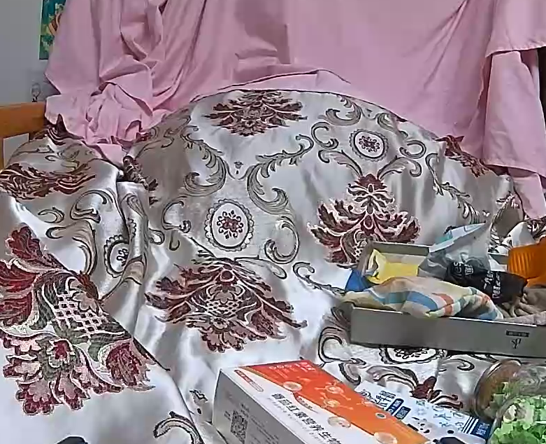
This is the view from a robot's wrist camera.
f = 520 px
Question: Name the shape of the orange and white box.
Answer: A rectangular box

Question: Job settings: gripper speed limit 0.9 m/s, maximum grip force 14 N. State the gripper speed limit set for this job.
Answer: 0.9 m/s

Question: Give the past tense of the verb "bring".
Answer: Brought

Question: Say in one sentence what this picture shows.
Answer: It shows a patterned, satin-like cover with pink cloth behind it and a few boxes and packages resting on it at the lower right.

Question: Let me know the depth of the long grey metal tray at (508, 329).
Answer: The photo places the long grey metal tray at (508, 329) at a depth of 47.2 cm.

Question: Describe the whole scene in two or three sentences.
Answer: A shiny silvery-white fabric with dark red and grey ornamental patterns is spread over a large surface, with pink cloth draped behind it. At the lower right are an orange and white box, a blue and white package, a clear container with something green in it, and an open grey box holding cloths and other small items.

